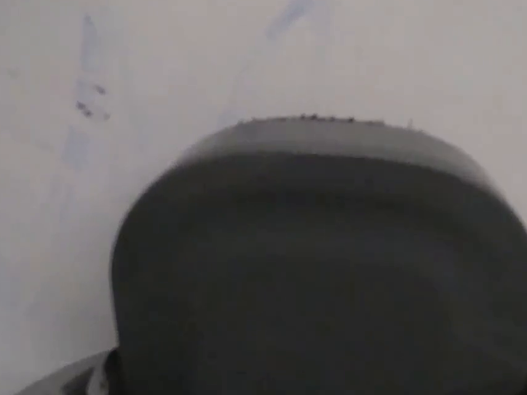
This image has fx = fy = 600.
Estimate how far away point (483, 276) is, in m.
0.08
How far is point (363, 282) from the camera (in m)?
0.08
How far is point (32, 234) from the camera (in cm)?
10.5
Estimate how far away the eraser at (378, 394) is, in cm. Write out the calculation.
Real span ≈ 6.3 cm
Edges: (123, 394), (525, 394)
Span in pixels = 525 − 123 = 402 px
Depth = focal length × real span ÷ span in pixels = 600 × 6.3 ÷ 402 = 9.4 cm
